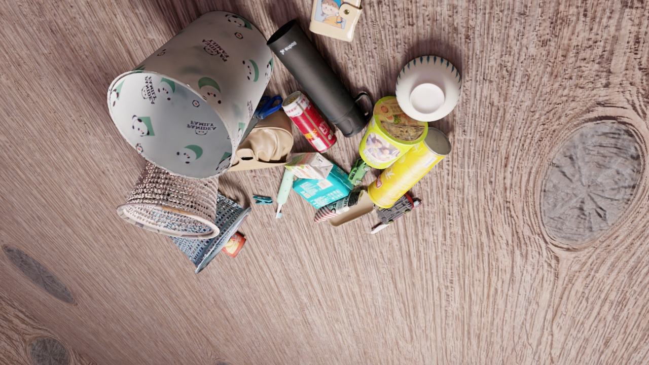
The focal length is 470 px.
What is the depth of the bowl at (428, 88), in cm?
82.2
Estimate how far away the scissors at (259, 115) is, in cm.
93.0
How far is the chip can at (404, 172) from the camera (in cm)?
98.3
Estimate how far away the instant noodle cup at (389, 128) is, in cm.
91.8
